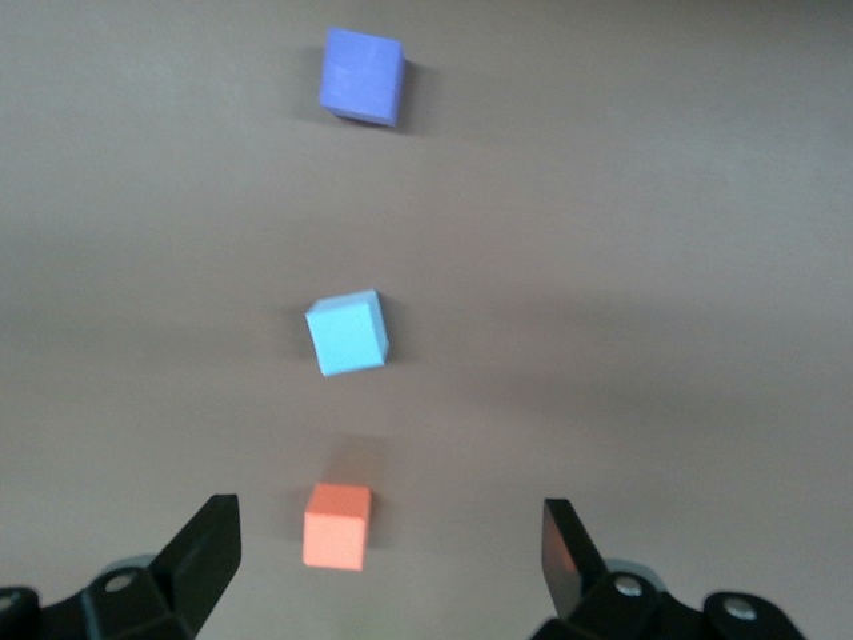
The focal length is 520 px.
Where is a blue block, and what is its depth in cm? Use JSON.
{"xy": [363, 66], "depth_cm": 41.9}
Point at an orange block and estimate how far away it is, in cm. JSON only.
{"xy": [339, 507], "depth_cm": 55.1}
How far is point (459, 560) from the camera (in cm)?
61.0
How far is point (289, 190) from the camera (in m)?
0.499
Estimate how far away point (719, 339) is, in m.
0.541
